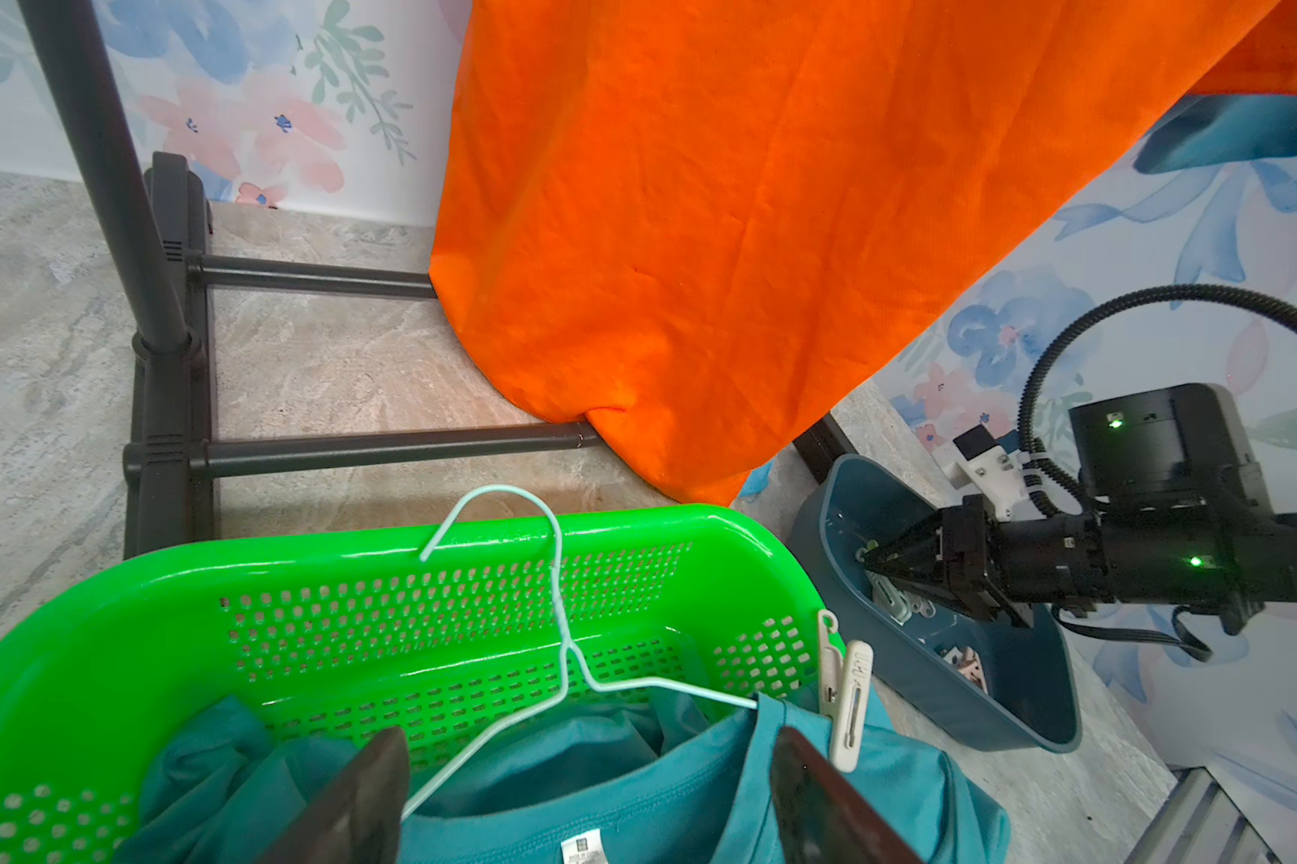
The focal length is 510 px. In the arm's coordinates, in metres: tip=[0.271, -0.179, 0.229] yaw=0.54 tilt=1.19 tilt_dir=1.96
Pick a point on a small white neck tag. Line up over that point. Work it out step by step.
Small white neck tag: at (583, 857)
Going straight down, the gripper lands at: (457, 830)
Offset right in the image ≈ 0.061 m
Offset up in the image ≈ -0.006 m
Image right, in the arm's axes = (cos(yaw), sin(yaw)) = (cos(0.54), sin(0.54)) = (0.858, 0.514)
Image up, in the arm's axes = (-sin(yaw), cos(yaw)) = (-0.514, 0.858)
Move = offset right × image right + offset up × image up = 0.061 × (0.858, 0.514) + (-0.006) × (-0.514, 0.858) = (0.055, 0.026) m
Target = tip + move = (0.271, -0.179) + (0.055, 0.026) = (0.326, -0.153) m
Distance to move = √(0.055² + 0.026²) = 0.061 m
Already lined up (within 0.02 m)? 0.061 ≥ 0.02, so no
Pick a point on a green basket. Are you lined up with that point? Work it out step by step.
Green basket: at (353, 637)
Going straight down, the gripper lands at: (457, 830)
Offset right in the image ≈ -0.058 m
Offset up in the image ≈ 0.073 m
Image right, in the arm's axes = (cos(yaw), sin(yaw)) = (cos(0.54), sin(0.54)) = (0.858, 0.514)
Image up, in the arm's axes = (-sin(yaw), cos(yaw)) = (-0.514, 0.858)
Move = offset right × image right + offset up × image up = -0.058 × (0.858, 0.514) + 0.073 × (-0.514, 0.858) = (-0.087, 0.033) m
Target = tip + move = (0.271, -0.179) + (-0.087, 0.033) = (0.184, -0.146) m
Distance to move = √((-0.087)² + 0.033²) = 0.093 m
Lined up (within 0.02 m)? 0.093 ≥ 0.02, so no
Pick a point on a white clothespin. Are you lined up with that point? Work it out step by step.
White clothespin: at (844, 675)
Going straight down, the gripper lands at: (457, 830)
Offset right in the image ≈ 0.178 m
Offset up in the image ≈ 0.064 m
Image right, in the arm's axes = (cos(yaw), sin(yaw)) = (cos(0.54), sin(0.54)) = (0.858, 0.514)
Image up, in the arm's axes = (-sin(yaw), cos(yaw)) = (-0.514, 0.858)
Move = offset right × image right + offset up × image up = 0.178 × (0.858, 0.514) + 0.064 × (-0.514, 0.858) = (0.120, 0.146) m
Target = tip + move = (0.271, -0.179) + (0.120, 0.146) = (0.391, -0.033) m
Distance to move = √(0.120² + 0.146²) = 0.189 m
Lined up (within 0.02 m)? 0.189 ≥ 0.02, so no
